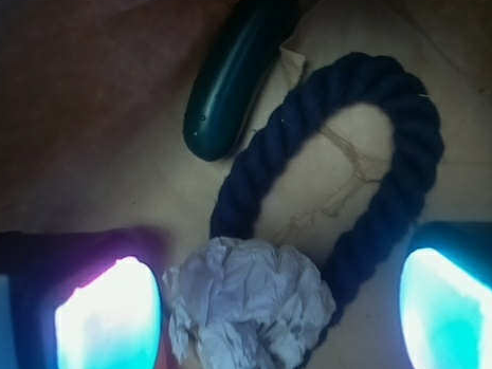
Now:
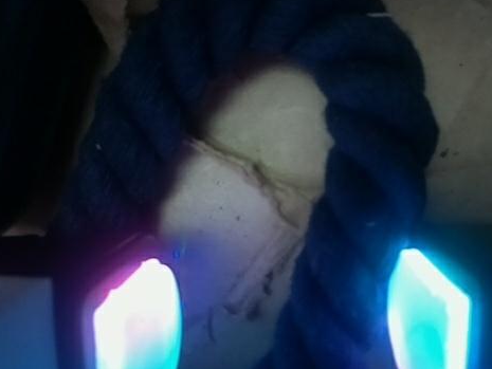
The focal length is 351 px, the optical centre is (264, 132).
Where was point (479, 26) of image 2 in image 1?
[467, 99]
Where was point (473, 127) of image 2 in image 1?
[453, 144]
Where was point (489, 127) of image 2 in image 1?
[460, 146]
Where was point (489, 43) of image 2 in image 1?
[469, 108]
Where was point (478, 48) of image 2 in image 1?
[464, 109]
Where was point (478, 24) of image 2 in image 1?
[466, 98]
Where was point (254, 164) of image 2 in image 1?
[347, 144]
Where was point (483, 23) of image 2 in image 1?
[469, 97]
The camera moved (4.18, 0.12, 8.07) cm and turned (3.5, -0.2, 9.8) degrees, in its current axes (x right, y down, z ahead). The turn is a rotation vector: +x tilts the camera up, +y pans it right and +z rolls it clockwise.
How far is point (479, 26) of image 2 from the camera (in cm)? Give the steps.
In image 1: (467, 99)
Lens distortion: too large to triangulate
Estimated depth ≈ 6.9 cm
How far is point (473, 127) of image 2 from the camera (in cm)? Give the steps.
In image 1: (453, 144)
Lens distortion: too large to triangulate
Estimated depth ≈ 6.5 cm
